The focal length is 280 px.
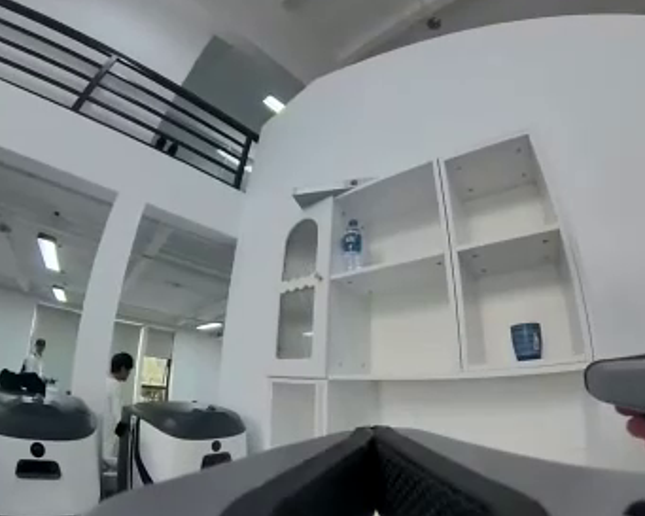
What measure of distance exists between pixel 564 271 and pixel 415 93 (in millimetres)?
1243

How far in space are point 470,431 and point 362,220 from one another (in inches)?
34.00

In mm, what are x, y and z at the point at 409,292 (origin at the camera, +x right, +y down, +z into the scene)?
(307, 120, 971)

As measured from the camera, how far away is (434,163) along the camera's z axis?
2.605 ft

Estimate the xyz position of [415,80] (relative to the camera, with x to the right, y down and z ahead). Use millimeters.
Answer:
(489, -1011, 1415)

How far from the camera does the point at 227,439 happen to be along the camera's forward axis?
1230mm

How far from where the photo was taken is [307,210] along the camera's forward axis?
1113mm

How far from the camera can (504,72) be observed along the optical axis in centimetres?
100.4

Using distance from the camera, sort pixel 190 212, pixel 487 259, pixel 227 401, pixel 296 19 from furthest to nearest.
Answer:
pixel 296 19 → pixel 190 212 → pixel 227 401 → pixel 487 259

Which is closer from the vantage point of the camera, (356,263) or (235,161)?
(356,263)

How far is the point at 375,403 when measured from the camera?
0.95 m

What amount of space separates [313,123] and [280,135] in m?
0.48

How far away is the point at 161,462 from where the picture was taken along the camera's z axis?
3.362 feet

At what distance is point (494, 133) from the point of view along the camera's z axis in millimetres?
961

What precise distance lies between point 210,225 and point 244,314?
830 mm

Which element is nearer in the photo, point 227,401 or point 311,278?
point 311,278

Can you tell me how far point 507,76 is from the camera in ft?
3.23

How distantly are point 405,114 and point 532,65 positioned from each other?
65.6 centimetres

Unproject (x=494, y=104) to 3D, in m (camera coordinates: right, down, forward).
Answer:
(0.699, -0.665, 0.996)

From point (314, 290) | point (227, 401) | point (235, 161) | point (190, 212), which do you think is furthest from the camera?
point (235, 161)

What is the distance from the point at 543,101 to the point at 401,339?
1076mm

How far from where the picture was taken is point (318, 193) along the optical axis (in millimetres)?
1050

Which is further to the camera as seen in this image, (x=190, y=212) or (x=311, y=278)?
(x=190, y=212)
